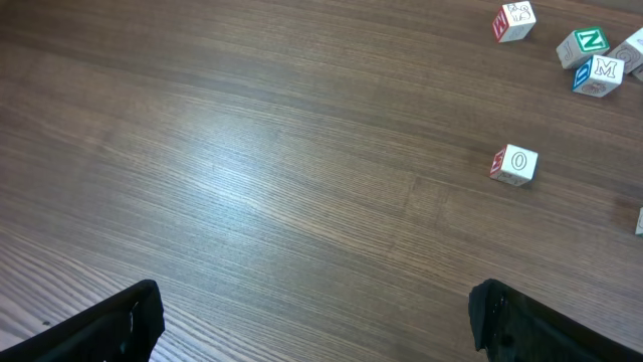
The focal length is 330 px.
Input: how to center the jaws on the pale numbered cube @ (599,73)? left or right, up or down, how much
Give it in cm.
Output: right by 29.4 centimetres, up by 2.4 centimetres
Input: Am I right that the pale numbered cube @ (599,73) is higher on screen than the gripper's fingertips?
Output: yes
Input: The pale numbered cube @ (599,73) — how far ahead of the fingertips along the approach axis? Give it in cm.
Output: roughly 28.7 centimetres
